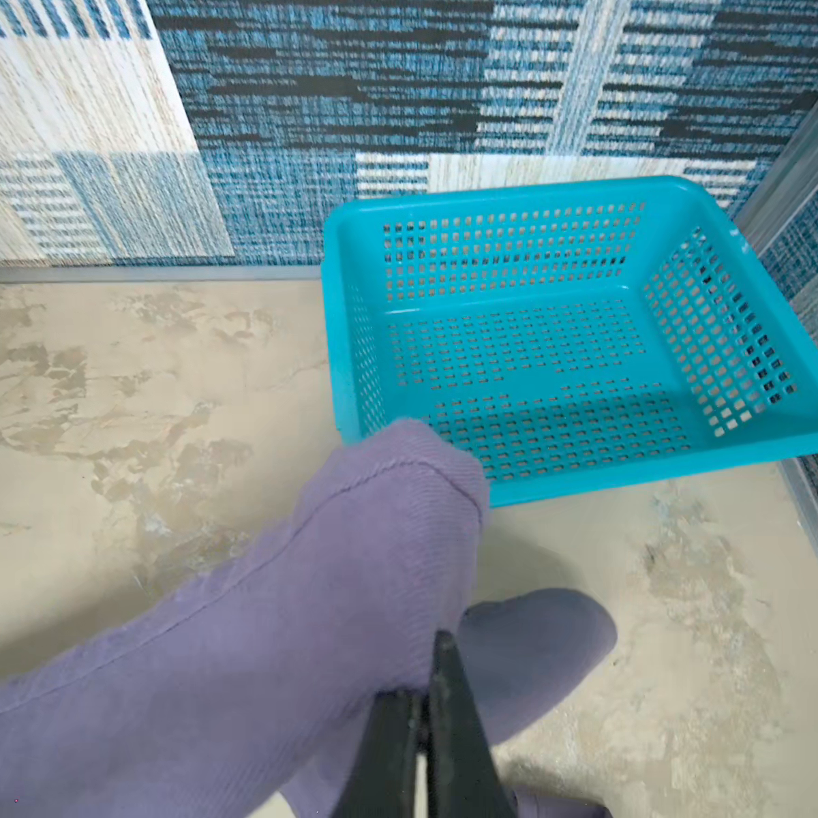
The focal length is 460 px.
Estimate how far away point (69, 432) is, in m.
0.400
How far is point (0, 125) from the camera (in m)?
0.396
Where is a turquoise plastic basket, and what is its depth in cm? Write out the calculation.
Pixel: (337, 320)
Edges: (330, 363), (797, 319)
Span in pixels = √((797 - 330)² + (363 - 319)²) = 469 px
Actual span ≈ 36.1 cm
Depth = focal length · actual span / span in pixels = 460 · 36.1 / 469 = 35.4 cm
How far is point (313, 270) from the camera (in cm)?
51.0
